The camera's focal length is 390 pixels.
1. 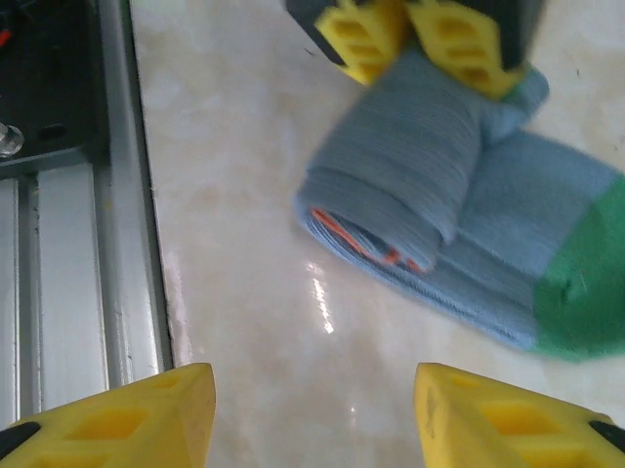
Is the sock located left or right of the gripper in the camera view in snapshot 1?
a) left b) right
b)
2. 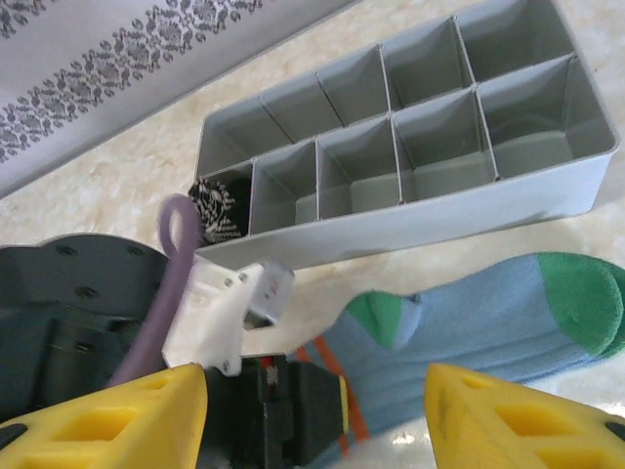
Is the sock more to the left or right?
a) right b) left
a)
